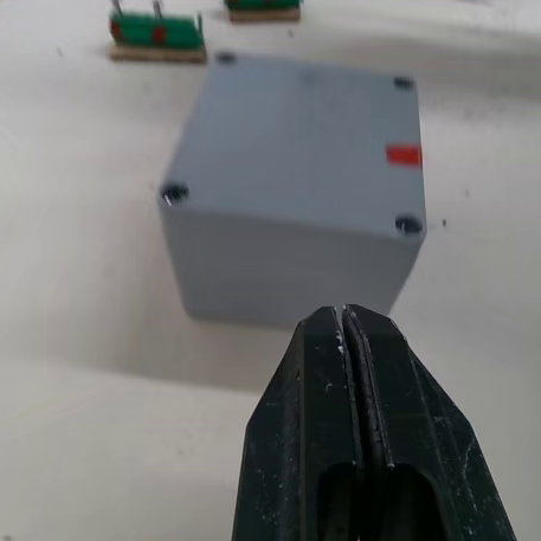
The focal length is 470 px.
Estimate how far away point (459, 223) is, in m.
0.200
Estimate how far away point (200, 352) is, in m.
0.156
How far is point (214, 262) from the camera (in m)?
0.135
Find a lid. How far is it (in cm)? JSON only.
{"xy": [307, 141], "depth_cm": 13.4}
